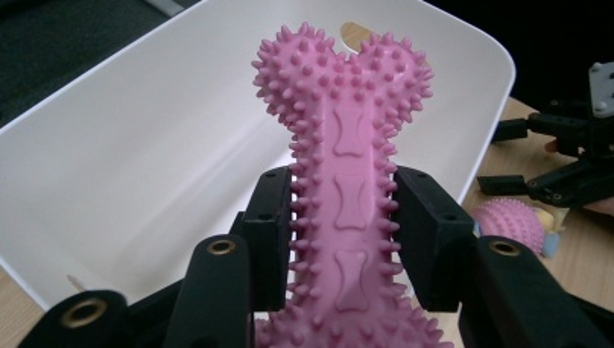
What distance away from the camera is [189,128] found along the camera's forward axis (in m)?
0.252

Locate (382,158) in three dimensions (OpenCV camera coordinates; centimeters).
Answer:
(2.0, -0.4, 8.7)

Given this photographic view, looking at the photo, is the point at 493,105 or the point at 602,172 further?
the point at 602,172

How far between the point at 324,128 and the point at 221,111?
0.207 m

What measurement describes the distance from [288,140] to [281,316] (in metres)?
0.259

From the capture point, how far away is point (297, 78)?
88 mm

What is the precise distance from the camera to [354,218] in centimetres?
8.0

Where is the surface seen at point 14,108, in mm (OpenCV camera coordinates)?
(-963, -215, 1088)

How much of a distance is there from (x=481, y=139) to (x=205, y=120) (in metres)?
0.196

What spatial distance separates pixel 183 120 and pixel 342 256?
0.200 metres

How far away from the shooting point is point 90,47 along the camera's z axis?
1.264 metres

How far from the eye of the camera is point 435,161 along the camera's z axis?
0.280 metres

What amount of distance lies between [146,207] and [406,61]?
0.739 feet

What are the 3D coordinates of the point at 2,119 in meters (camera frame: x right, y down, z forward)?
(-0.979, -0.176, 1.064)

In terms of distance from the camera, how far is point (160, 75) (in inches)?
7.98

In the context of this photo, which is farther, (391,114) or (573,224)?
(573,224)

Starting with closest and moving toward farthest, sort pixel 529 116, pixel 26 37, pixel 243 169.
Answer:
pixel 243 169, pixel 529 116, pixel 26 37

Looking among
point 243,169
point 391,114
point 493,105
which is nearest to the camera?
point 391,114

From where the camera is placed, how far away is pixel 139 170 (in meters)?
0.227

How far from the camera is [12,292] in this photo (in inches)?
9.60

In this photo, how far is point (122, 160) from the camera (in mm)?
210

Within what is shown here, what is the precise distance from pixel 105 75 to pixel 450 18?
0.212m

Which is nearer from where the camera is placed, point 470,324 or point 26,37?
point 470,324
